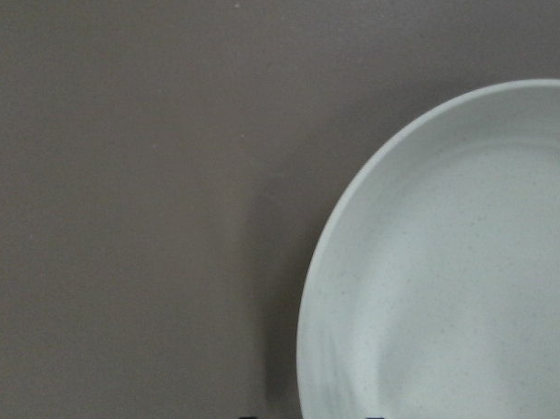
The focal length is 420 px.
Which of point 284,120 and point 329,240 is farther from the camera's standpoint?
point 284,120

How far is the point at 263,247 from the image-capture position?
171mm

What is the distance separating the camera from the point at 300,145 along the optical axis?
0.573ft

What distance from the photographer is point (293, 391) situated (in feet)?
0.556

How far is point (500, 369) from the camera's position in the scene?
0.175m

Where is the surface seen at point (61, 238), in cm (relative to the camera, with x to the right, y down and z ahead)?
(-8.3, 1.1, 16.2)

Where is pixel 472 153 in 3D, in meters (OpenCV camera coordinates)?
(0.079, -0.023, 0.173)

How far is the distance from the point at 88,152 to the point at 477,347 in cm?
17.5

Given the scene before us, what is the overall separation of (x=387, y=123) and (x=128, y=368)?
14.3cm

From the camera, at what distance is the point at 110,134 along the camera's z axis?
166 mm

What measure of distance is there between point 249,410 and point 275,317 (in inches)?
1.48

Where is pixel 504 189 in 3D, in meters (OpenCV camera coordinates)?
(0.095, -0.009, 0.178)

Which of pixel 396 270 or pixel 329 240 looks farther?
pixel 396 270

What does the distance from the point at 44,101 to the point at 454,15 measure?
174mm

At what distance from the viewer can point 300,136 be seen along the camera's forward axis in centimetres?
17.5

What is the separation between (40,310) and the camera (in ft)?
0.525

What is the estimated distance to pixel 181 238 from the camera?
0.167 meters

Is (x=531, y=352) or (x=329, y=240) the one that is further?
(x=531, y=352)

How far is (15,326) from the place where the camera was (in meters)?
0.159

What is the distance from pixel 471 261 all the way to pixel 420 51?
92 mm

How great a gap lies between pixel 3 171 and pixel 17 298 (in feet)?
0.158
